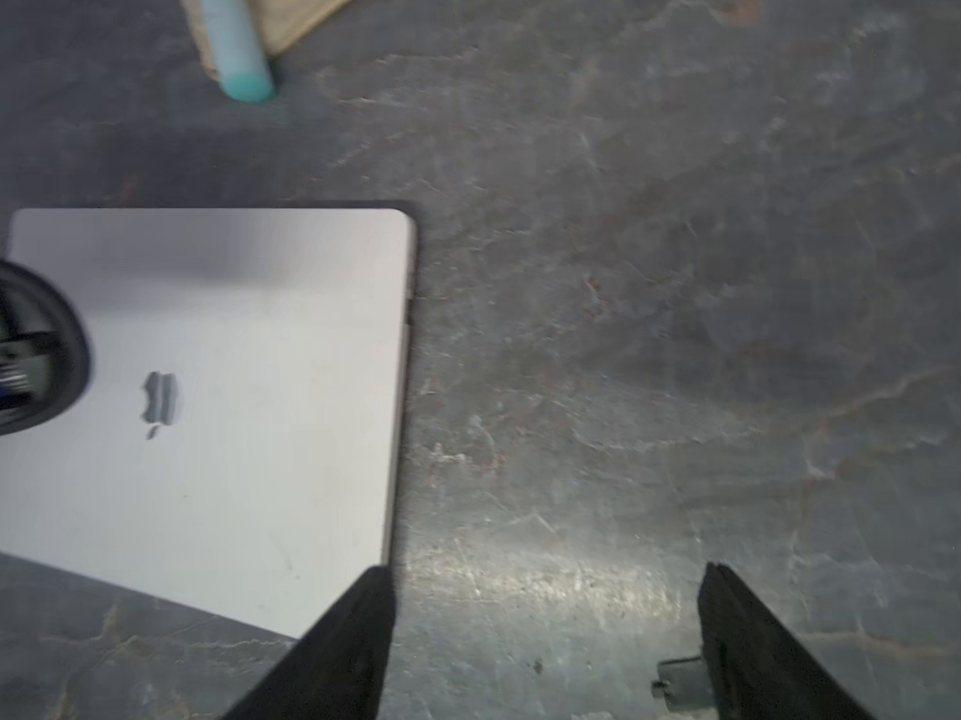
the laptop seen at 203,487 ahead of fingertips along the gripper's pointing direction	12 cm
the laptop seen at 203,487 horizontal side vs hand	left
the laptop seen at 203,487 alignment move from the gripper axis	left by 19 cm and down by 9 cm
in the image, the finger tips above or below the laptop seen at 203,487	below
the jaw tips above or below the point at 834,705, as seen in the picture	above
